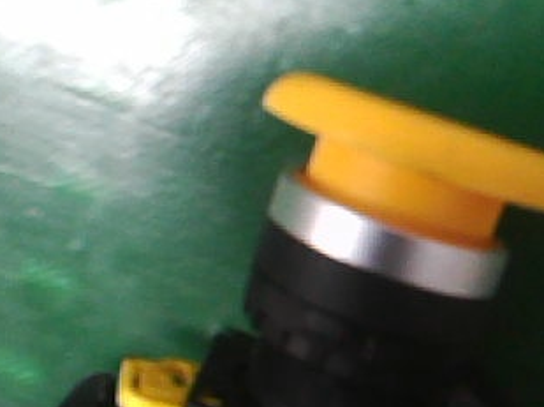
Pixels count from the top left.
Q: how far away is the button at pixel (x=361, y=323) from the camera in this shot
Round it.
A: 10 centimetres.
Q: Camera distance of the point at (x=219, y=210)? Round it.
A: 12 centimetres.
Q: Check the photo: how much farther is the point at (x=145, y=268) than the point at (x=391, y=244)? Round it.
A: 3 centimetres.
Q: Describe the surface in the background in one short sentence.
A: It is a glossy green surface with a bright reflection at the upper left.
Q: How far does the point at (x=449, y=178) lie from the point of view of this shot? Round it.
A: 10 centimetres.
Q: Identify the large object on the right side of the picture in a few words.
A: a mushroom-head push button
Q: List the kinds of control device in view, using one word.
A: button
